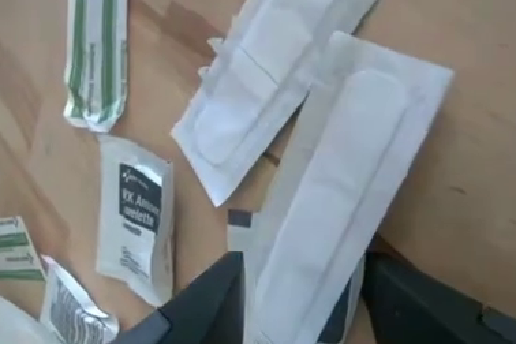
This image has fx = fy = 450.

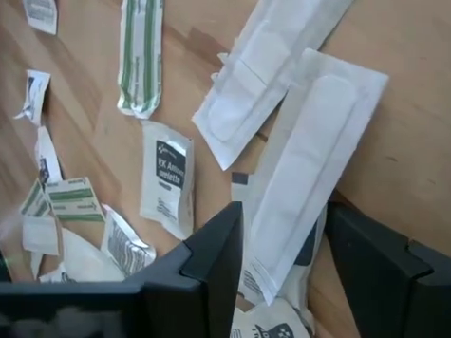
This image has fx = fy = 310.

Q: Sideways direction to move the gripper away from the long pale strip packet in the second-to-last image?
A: Left.
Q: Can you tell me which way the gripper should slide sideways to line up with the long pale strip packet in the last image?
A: Right.
